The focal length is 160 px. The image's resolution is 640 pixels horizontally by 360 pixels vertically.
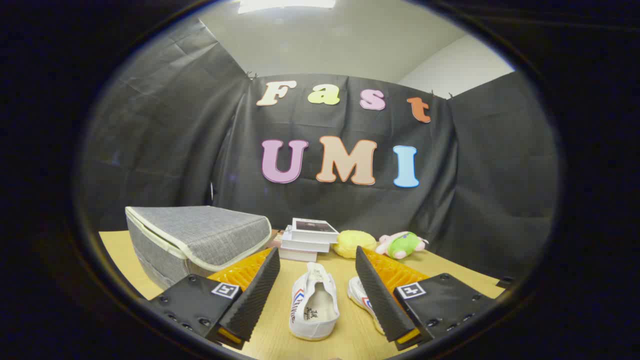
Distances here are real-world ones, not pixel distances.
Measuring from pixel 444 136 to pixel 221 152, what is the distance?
1668 mm

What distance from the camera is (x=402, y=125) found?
39.20 inches

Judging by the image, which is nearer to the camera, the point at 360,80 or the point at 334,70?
the point at 360,80

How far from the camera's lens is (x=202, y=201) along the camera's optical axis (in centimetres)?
91.6

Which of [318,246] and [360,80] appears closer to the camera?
[318,246]

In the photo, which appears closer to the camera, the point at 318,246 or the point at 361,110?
the point at 318,246

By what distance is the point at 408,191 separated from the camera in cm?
96.2

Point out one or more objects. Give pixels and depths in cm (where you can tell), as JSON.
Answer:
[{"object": "white canvas shoe", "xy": [314, 304], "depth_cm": 24.1}, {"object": "wooden table", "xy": [350, 335]}, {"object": "grey fabric storage box", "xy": [195, 240]}]

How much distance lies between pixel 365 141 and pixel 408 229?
71.1cm

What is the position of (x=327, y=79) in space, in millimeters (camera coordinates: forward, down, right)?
(1041, -983, 35)

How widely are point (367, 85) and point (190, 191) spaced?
1.554 meters

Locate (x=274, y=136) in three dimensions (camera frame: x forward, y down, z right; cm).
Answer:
(101.6, -38.6, -32.9)

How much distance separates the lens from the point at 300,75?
105.6 cm

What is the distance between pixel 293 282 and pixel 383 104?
1.290 m

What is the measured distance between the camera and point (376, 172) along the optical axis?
3.236ft

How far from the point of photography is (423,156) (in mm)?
975

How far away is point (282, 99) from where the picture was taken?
1.035 m

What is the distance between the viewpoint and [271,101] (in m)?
1.035
